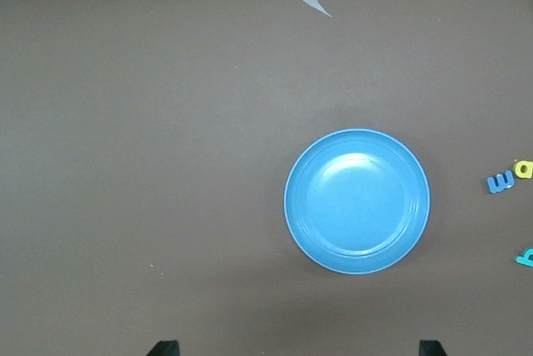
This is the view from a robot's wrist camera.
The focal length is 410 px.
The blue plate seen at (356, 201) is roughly 19.8 cm across.
